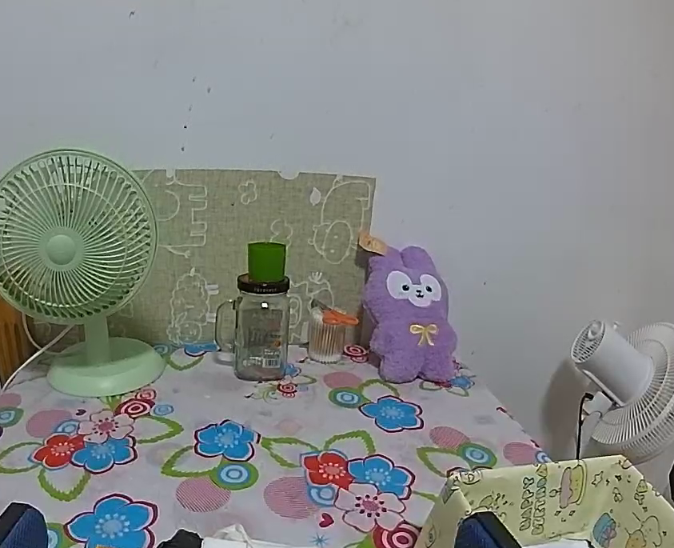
- What's the depth of the worktop at [212, 449] in this frame (inches)? Digits only.
= 19.3
- Find the distance between point [238, 517] and the camera. Report lengths in inches. Digits only.
= 15.4
- how much behind point [137, 273] is point [225, 374]
Report lengths in inches. Digits only.
= 5.2
- I need to know which of point [548, 478] and point [479, 70] is farther from the camera.
= point [479, 70]
- Estimate the camera's range to point [46, 215]. Report lengths in inches. Digits only.
= 18.2
- Guess how far point [496, 242] is from the lens. Report lengths in inches. Digits only.
= 33.6
